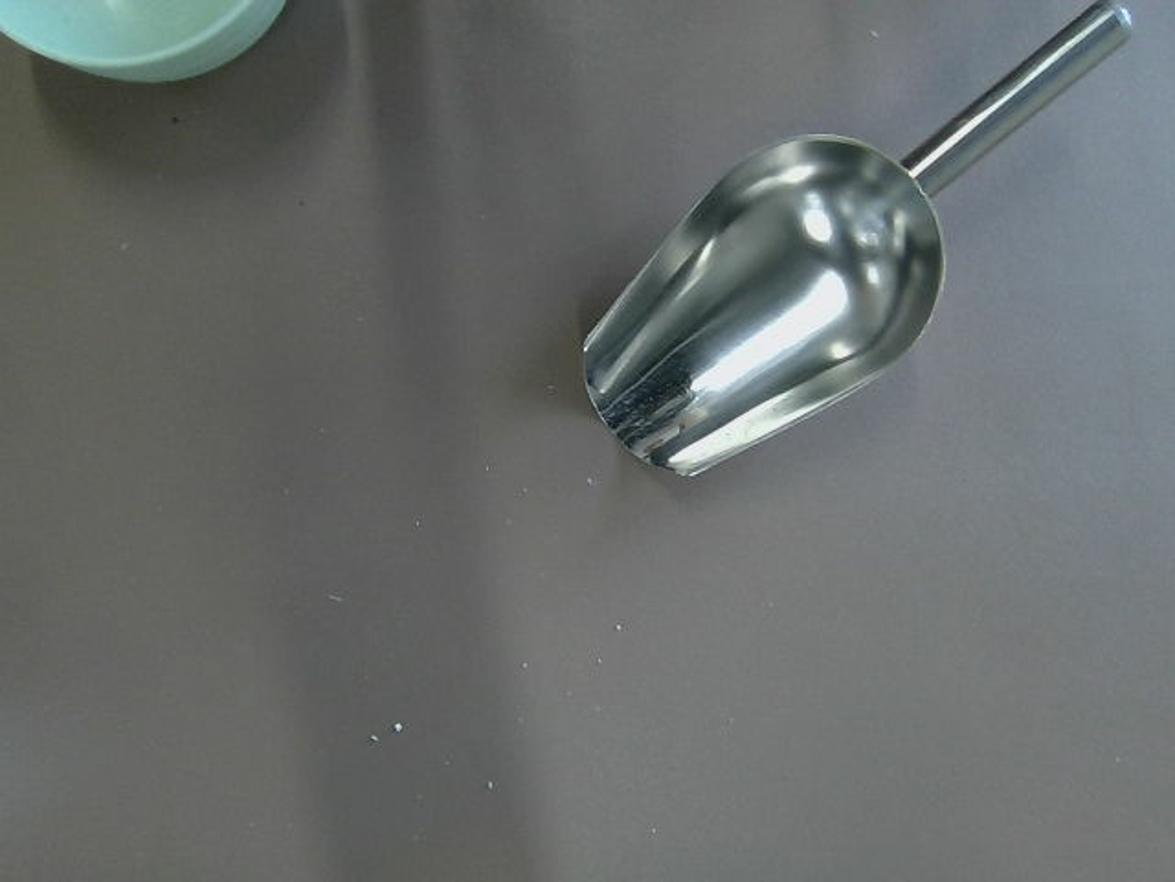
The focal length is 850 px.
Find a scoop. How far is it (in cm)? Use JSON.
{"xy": [772, 304], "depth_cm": 33.3}
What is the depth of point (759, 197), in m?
0.328
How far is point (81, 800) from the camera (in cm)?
35.9
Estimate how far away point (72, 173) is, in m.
0.362
